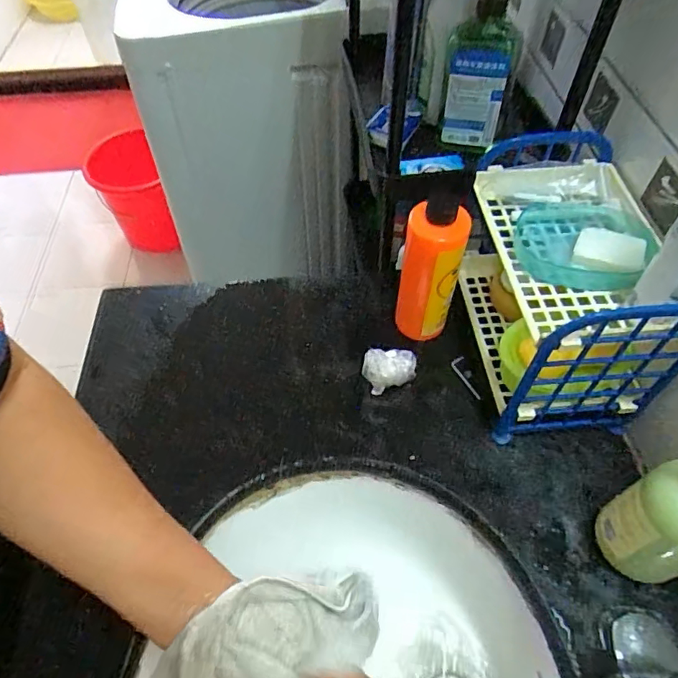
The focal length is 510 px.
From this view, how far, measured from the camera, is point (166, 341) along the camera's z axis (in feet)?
2.025

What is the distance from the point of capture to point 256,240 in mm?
1255

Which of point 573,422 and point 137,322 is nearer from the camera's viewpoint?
point 573,422

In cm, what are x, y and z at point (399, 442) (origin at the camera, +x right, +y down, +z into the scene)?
(6.3, 10.8, 54.4)

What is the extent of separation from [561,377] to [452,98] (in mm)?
336

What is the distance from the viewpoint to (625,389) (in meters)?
0.475

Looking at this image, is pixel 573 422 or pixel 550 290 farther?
pixel 573 422

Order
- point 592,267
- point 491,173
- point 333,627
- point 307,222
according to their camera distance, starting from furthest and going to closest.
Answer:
point 307,222, point 491,173, point 592,267, point 333,627

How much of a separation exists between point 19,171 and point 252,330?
211.4cm

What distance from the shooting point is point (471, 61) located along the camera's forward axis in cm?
54.4

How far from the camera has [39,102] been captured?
2.212 m

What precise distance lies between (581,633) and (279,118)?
0.924m

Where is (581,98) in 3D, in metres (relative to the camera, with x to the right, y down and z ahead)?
(0.248, -0.247, 0.529)

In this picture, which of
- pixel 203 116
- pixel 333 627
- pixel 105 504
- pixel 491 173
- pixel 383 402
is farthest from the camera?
pixel 203 116

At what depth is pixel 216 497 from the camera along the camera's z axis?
50.9 cm

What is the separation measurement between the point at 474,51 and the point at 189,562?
1.827ft

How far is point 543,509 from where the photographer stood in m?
0.500

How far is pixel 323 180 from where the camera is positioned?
1074mm

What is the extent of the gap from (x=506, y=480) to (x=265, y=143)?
81.8cm

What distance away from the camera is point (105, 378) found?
0.589 m

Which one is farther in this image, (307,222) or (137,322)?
(307,222)

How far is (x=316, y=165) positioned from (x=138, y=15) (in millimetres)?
692

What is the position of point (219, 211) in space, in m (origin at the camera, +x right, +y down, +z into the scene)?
(-0.287, -0.307, 1.211)
